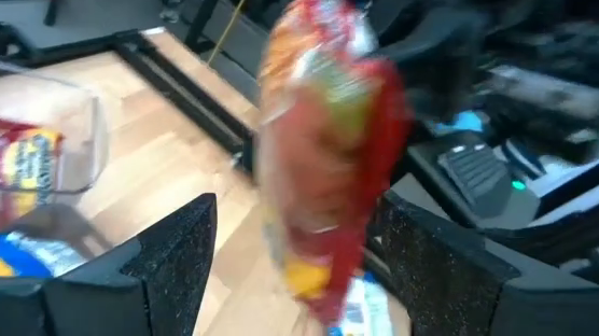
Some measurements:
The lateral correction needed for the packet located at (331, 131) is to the right.
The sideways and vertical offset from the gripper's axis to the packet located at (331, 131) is 11mm to the right and 22mm up.
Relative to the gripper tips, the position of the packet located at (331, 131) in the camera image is higher.
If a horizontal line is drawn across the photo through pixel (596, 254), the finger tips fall above it.
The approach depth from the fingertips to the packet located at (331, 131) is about 7mm.
